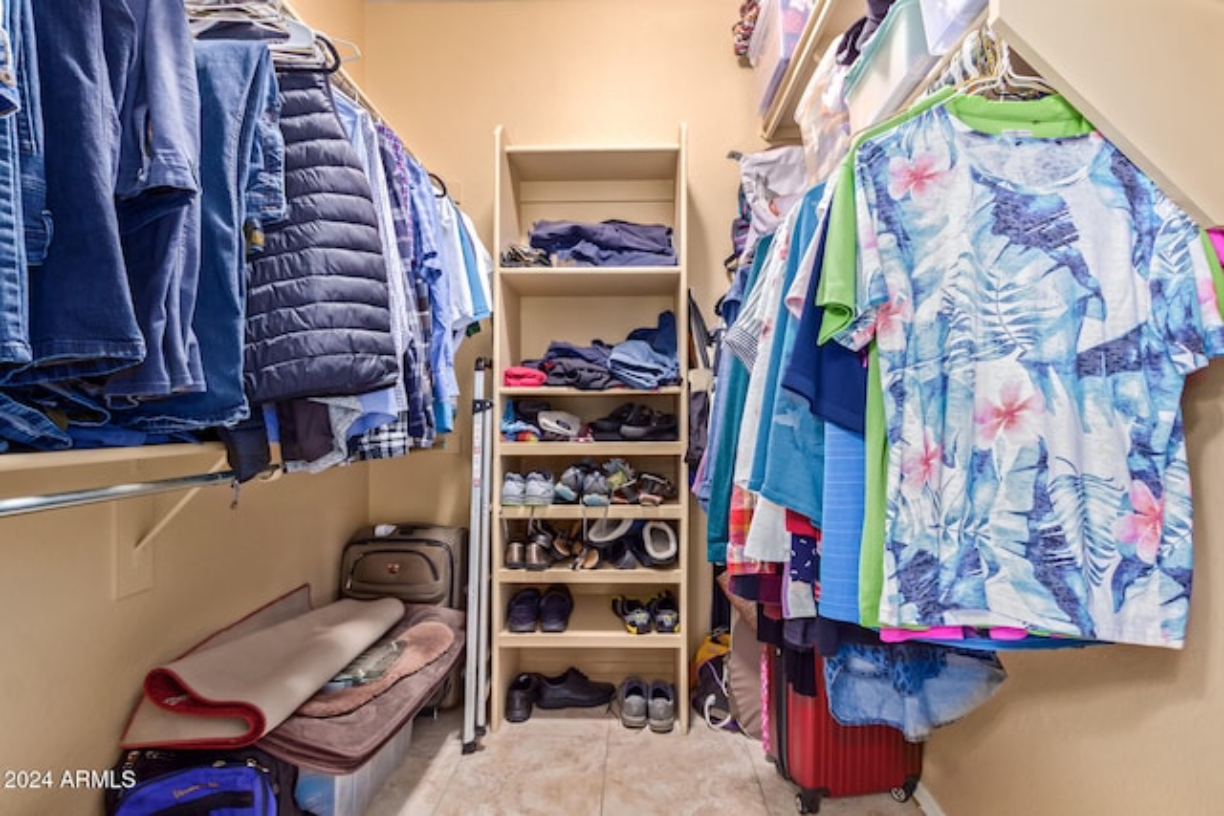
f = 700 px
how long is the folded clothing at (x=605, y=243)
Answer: 0.42 m.
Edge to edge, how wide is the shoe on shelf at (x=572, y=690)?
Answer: 0.11 m.
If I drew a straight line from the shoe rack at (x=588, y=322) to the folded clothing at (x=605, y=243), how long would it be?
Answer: 0.29 m.
